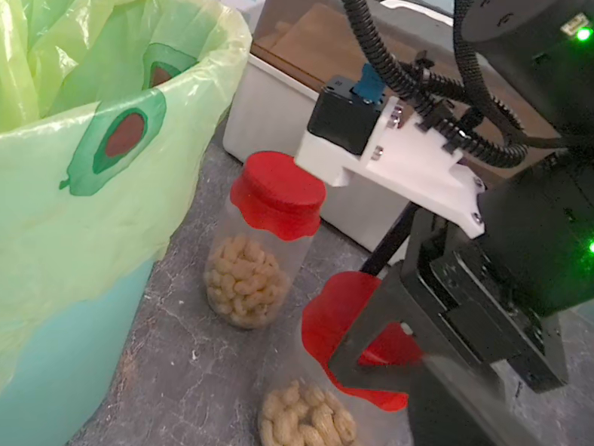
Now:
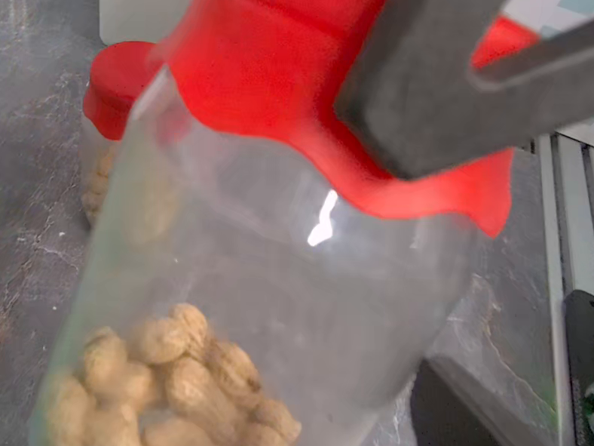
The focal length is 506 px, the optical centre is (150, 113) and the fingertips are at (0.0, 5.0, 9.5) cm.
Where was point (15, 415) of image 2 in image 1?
[136, 444]
